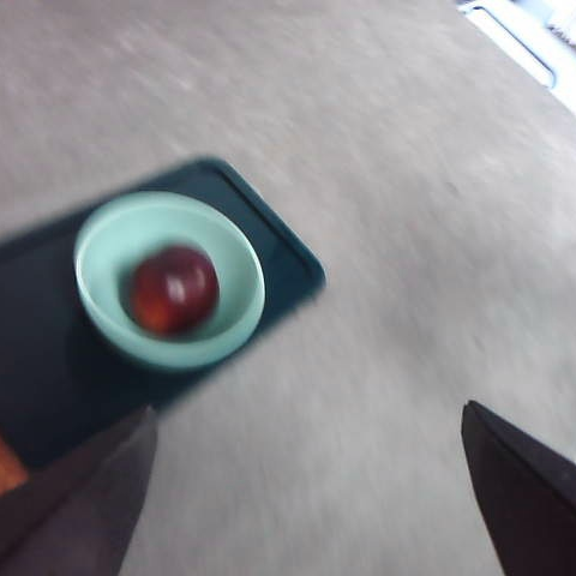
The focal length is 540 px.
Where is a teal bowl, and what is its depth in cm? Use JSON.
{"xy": [138, 222], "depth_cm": 39.1}
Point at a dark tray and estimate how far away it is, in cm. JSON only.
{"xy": [3, 315], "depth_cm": 36.1}
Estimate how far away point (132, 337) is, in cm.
33.5
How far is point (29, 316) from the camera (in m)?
0.368
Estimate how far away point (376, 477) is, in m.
0.407
